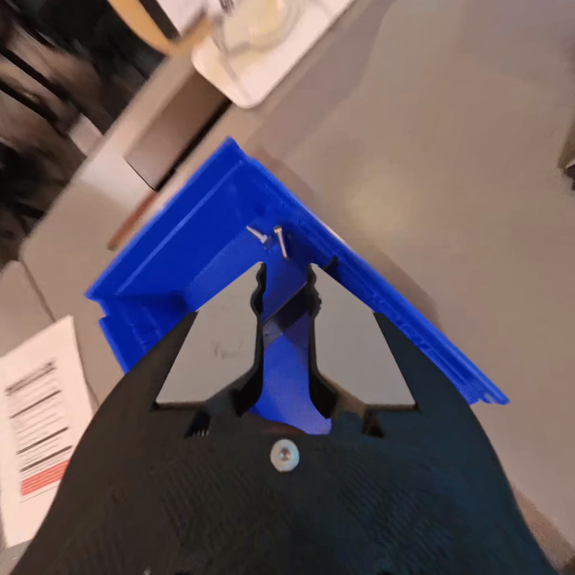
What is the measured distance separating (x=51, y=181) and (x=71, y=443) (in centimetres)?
208.3

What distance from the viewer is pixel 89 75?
1.725 meters

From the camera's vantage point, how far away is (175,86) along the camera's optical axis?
0.391 meters

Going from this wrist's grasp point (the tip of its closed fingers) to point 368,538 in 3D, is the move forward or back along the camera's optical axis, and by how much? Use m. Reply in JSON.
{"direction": "back", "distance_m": 0.113}

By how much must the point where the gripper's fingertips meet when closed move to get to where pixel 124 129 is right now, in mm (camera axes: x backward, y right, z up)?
(-260, -279, 255)

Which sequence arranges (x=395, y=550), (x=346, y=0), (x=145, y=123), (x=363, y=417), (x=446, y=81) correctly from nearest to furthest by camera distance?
1. (x=395, y=550)
2. (x=363, y=417)
3. (x=446, y=81)
4. (x=346, y=0)
5. (x=145, y=123)

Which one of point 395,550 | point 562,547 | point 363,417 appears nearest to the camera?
point 395,550

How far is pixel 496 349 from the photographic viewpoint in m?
0.223

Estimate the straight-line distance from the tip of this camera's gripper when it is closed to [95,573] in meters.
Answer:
0.133

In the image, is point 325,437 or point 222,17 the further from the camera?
point 222,17

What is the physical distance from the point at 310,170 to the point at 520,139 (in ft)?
0.696

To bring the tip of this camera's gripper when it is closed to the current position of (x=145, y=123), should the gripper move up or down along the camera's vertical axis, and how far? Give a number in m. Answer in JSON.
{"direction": "up", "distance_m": 0.256}

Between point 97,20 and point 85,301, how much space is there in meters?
1.689

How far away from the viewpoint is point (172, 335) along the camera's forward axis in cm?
8.4

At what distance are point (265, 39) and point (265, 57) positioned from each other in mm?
24

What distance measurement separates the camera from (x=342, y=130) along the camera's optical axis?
0.971 feet

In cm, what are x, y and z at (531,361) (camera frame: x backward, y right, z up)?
(-21.5, 21.7, -6.6)

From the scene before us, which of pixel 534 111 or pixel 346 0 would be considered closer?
pixel 534 111

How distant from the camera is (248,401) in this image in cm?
7.4

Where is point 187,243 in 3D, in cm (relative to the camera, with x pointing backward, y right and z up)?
(-27.3, -11.3, 5.0)

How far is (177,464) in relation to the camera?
0.048 metres

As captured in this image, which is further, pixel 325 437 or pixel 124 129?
pixel 124 129

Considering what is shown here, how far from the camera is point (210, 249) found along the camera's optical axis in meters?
0.306

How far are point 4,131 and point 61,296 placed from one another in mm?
2768

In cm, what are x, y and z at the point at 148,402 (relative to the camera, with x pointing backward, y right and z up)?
(-6.4, -3.7, -3.0)

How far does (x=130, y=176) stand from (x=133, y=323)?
0.908 ft

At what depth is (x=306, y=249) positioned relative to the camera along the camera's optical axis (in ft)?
0.917
